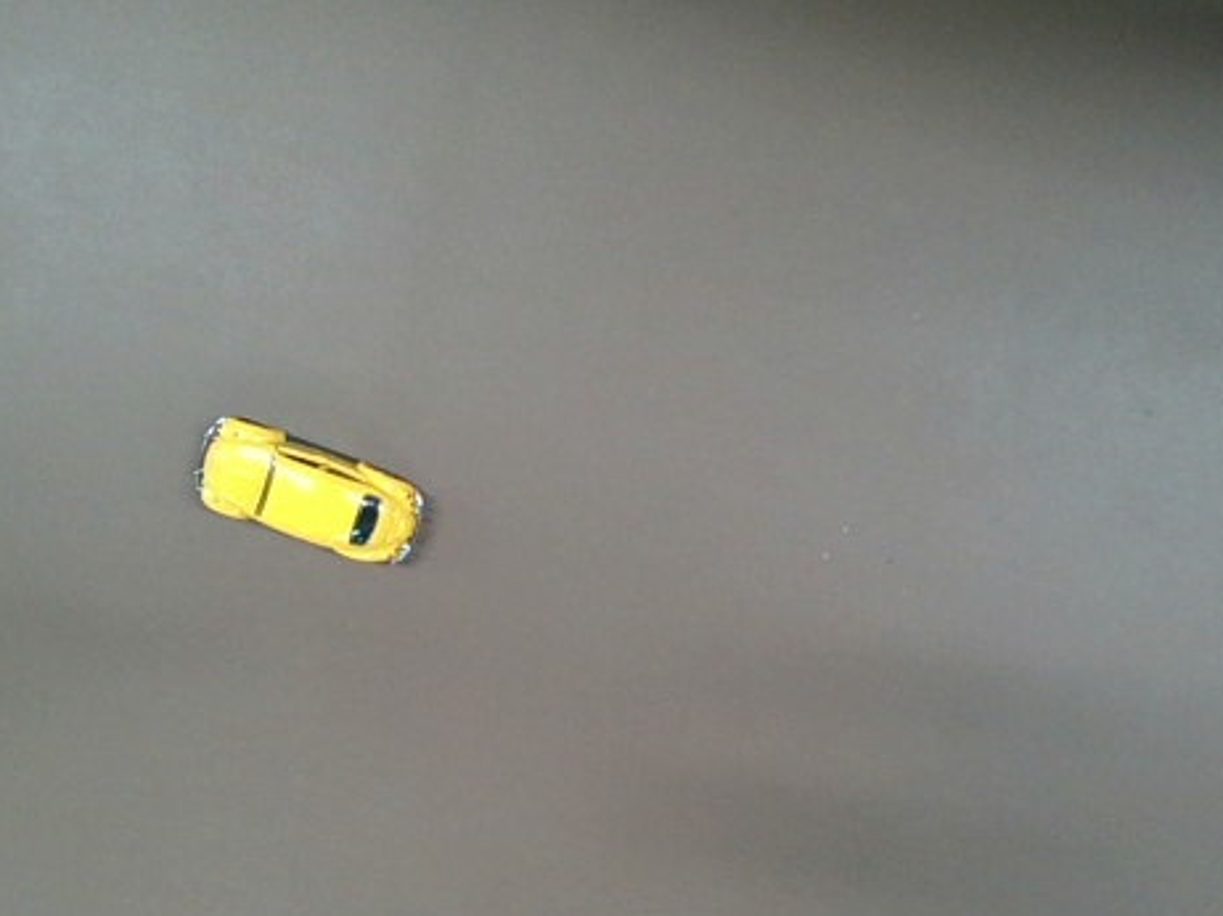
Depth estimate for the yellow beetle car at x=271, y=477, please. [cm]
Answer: Depth: 49.0 centimeters.
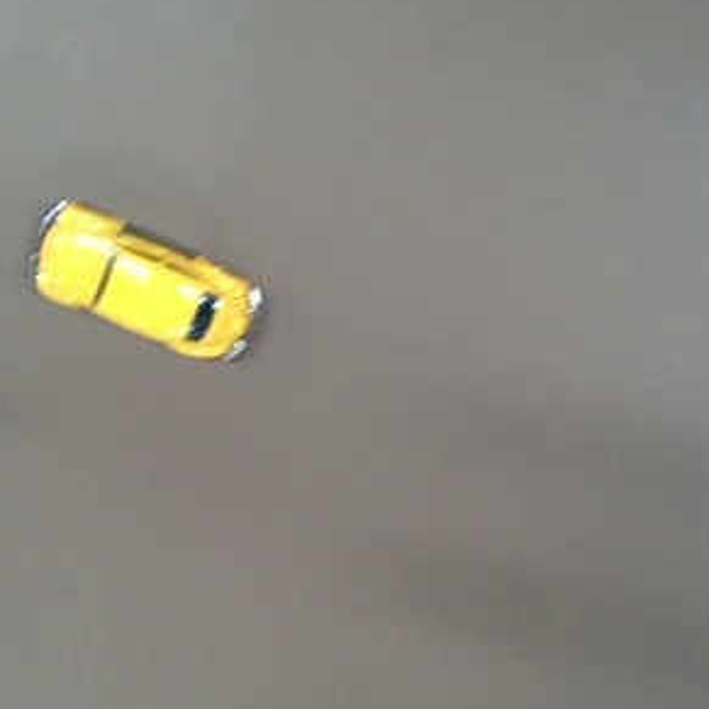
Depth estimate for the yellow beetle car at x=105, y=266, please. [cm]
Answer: Depth: 44.6 centimeters.
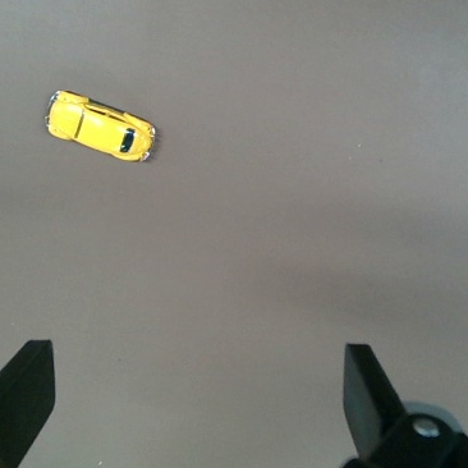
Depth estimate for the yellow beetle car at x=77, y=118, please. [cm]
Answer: Depth: 49.1 centimeters.
